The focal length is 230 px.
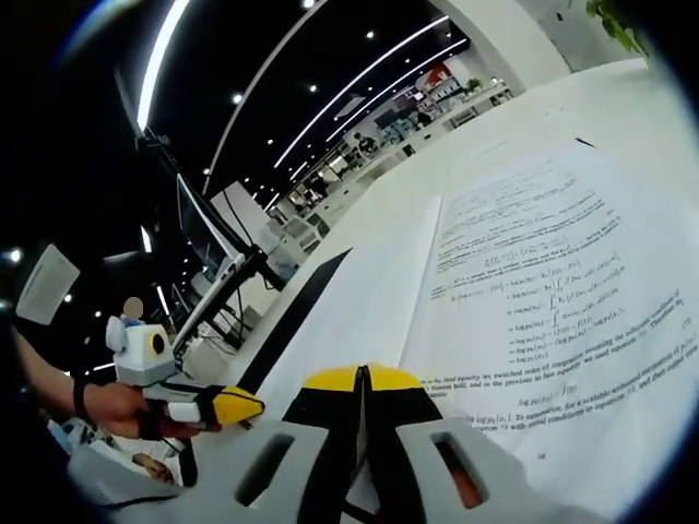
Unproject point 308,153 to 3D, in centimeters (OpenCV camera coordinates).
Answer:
(-123.0, -280.8, 509.7)

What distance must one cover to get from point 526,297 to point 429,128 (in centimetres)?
244.8

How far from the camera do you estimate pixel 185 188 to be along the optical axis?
37.5 cm

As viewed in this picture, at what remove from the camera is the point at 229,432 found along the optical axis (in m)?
0.189

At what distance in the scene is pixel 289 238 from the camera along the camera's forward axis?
3.386 meters

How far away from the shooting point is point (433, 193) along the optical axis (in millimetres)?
334

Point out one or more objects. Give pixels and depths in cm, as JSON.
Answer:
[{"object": "blank page", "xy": [371, 317], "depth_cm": 18.3}, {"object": "printed page", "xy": [546, 284], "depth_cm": 8.5}]

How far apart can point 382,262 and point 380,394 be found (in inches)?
7.28

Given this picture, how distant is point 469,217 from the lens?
186mm

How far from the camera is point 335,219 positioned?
2814mm

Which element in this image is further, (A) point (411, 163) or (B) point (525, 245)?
(A) point (411, 163)

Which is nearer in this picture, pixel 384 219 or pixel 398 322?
pixel 398 322

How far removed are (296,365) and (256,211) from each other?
4.737 m

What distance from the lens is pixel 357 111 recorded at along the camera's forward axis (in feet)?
16.357

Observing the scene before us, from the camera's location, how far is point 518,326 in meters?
0.083

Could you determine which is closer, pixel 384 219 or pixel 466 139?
pixel 384 219

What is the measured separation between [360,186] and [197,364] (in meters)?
2.412

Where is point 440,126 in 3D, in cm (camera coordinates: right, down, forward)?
(77.8, -134.2, 179.3)
